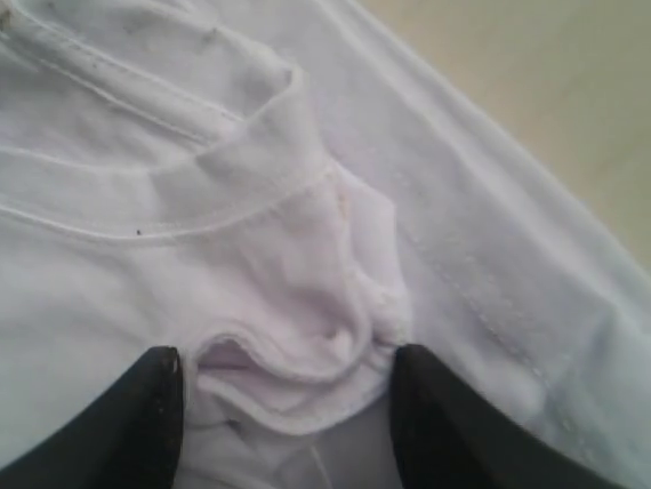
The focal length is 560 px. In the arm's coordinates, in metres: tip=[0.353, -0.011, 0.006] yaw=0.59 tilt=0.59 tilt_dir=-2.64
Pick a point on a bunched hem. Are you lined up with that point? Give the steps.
Bunched hem: pixel (297, 362)
Spot straight below the gripper: (291, 391)
Gap right in the picture ≈ 0.001 m
Gap up in the picture ≈ 0.007 m
Picture right, in the arm's axes = (cos(yaw), sin(yaw)) = (cos(0.59), sin(0.59)) = (0.831, 0.556)
Picture up, in the arm's axes = (-sin(yaw), cos(yaw)) = (-0.556, 0.831)
Move = gap right · picture right + gap up · picture up = 0.001 · (0.831, 0.556) + 0.007 · (-0.556, 0.831) = (-0.003, 0.006) m
Goal = tip + move = (0.353, -0.011) + (-0.003, 0.006) = (0.350, -0.005) m
Length of the move = √((-0.003)² + 0.006²) = 0.007 m
Lined up (within 0.02 m)? 0.007 < 0.02, so yes
